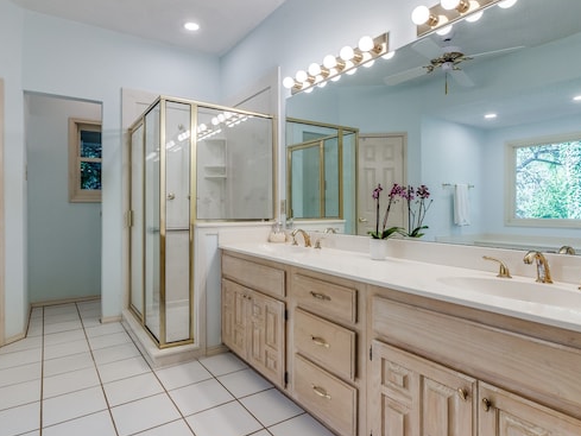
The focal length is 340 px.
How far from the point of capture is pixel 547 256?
1.41m

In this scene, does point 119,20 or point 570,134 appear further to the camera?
point 119,20

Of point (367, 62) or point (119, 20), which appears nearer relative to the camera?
point (367, 62)

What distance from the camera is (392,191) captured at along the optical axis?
6.41 feet

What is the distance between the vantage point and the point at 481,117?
1627 mm

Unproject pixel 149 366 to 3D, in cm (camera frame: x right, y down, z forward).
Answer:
(-98, 102, 236)

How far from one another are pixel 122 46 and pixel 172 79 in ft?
1.73

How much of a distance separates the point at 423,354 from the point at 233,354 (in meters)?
1.70

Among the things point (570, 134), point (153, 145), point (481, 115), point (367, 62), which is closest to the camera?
point (570, 134)

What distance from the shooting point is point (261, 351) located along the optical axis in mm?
2050

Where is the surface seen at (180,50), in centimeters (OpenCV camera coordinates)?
(-116, -176, 350)

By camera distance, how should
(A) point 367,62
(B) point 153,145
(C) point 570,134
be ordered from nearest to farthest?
(C) point 570,134 < (A) point 367,62 < (B) point 153,145

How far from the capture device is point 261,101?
3.00m

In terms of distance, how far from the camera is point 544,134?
4.77 feet

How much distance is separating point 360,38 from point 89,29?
257 centimetres

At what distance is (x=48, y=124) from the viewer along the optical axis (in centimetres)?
367

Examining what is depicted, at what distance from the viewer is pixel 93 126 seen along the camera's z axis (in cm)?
394

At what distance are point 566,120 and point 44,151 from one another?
4453 mm

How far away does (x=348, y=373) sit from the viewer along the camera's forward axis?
1.48 metres

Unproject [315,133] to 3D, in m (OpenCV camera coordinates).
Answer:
(0.18, -0.62, 2.50)

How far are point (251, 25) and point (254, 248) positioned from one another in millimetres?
2109

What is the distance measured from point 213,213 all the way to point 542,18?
2179 mm

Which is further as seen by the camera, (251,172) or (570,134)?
(251,172)
